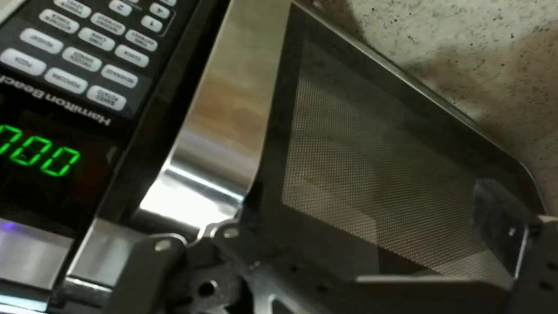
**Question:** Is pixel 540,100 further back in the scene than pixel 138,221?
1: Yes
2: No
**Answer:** 1

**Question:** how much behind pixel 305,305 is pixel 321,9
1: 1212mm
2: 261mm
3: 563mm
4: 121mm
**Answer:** 2

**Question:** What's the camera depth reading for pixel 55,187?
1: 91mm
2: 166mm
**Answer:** 2

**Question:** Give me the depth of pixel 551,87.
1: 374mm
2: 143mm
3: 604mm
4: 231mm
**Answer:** 1

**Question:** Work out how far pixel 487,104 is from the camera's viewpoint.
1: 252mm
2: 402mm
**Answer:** 2

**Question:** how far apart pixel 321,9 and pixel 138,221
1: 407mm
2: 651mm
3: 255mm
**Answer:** 3

